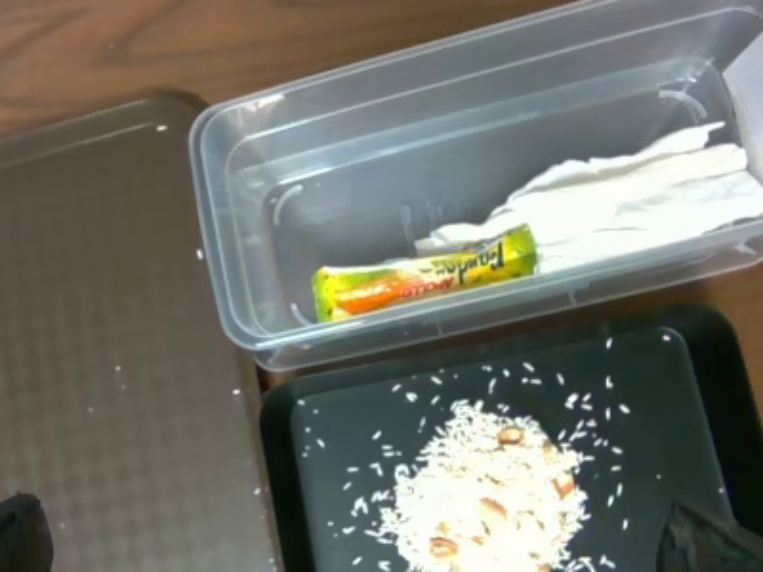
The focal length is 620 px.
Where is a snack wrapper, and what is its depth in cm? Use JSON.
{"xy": [422, 283], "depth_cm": 36.6}
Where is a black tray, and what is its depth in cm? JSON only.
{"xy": [714, 368], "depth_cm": 35.8}
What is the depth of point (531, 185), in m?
0.37
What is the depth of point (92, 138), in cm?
43.9
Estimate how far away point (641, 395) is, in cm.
36.7
